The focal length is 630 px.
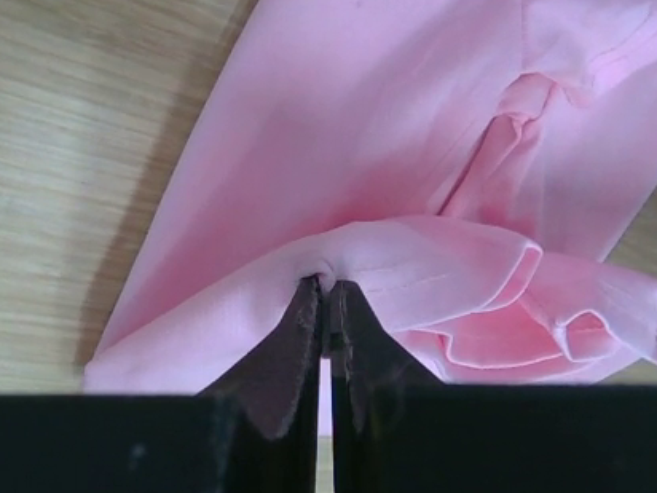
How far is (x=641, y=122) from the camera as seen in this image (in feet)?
0.92

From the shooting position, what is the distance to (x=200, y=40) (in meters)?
0.20

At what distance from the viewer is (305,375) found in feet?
0.29

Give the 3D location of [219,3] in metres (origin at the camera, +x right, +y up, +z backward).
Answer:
(-0.034, 0.076, -0.193)

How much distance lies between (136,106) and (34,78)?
3.1 centimetres

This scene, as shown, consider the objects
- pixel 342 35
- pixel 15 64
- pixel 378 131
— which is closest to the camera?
pixel 15 64

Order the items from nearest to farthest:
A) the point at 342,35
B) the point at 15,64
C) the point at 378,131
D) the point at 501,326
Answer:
the point at 15,64
the point at 342,35
the point at 378,131
the point at 501,326

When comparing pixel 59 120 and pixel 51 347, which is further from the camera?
pixel 51 347

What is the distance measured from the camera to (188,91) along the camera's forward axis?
0.20m

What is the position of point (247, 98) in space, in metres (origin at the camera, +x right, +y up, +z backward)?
(-0.027, 0.050, -0.210)

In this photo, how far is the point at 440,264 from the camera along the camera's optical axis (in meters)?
0.22

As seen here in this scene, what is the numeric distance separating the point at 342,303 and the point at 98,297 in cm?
14.4

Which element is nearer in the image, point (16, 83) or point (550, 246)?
point (16, 83)

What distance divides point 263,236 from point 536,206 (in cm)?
12.6

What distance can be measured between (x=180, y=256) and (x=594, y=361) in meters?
0.17

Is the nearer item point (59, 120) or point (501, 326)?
point (59, 120)

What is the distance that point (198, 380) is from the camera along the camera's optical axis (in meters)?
0.23

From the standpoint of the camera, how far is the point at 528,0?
22.4 cm

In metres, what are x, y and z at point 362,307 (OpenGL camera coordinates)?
(0.007, -0.011, -0.121)

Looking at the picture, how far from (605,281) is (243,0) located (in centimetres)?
17.6

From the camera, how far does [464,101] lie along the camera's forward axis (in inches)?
9.41

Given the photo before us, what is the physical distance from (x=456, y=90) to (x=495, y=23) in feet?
0.09

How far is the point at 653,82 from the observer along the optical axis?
26.9 cm
